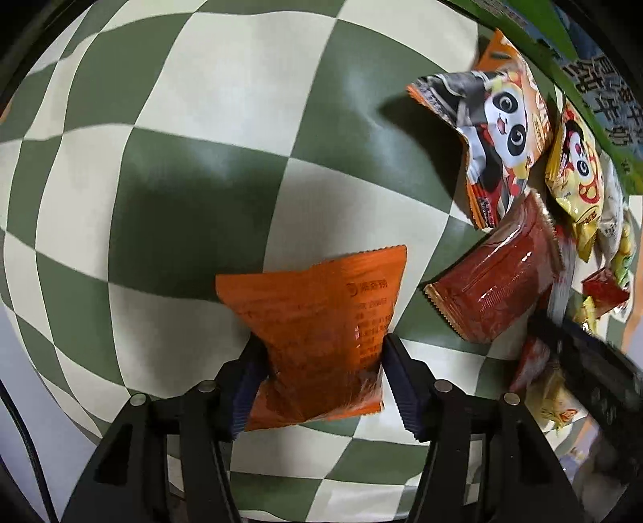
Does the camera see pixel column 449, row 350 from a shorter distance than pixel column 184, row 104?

no

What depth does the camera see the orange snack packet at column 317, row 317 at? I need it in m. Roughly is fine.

0.09

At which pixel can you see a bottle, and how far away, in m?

can't see any bottle

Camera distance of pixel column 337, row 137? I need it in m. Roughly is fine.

0.09

